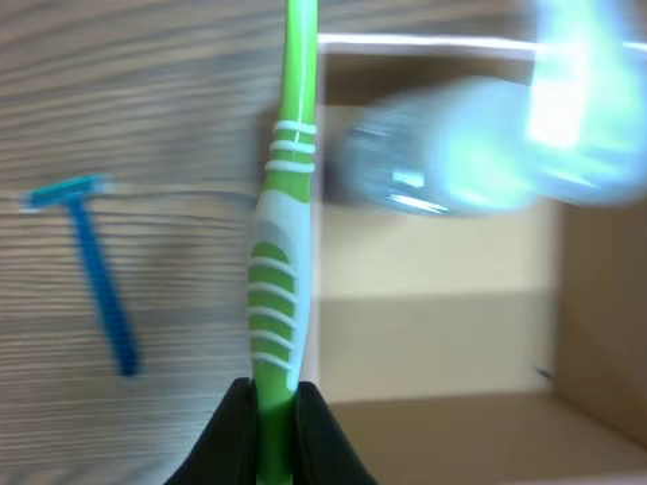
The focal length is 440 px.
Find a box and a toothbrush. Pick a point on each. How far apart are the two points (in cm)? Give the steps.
Box: pixel (510, 342), depth ≈ 28.1 cm
Toothbrush: pixel (279, 264), depth ≈ 8.7 cm
Difference across the image ≈ 16.1 cm
Depth difference = 28.1 - 8.7 = 19.4 cm
Distance = sqrt(difference across the image^2 + depth difference^2) = sqrt(16.1^2 + 19.4^2) = 25.2 cm
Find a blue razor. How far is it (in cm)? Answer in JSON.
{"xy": [69, 193], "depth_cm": 24.3}
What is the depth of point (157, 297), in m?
0.254
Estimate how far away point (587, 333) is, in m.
0.262
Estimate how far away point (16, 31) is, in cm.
23.3
